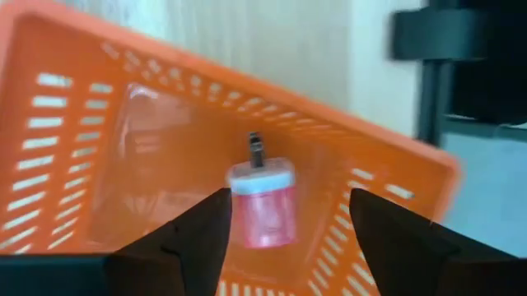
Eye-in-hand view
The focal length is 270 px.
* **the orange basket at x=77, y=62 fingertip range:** 9 cm
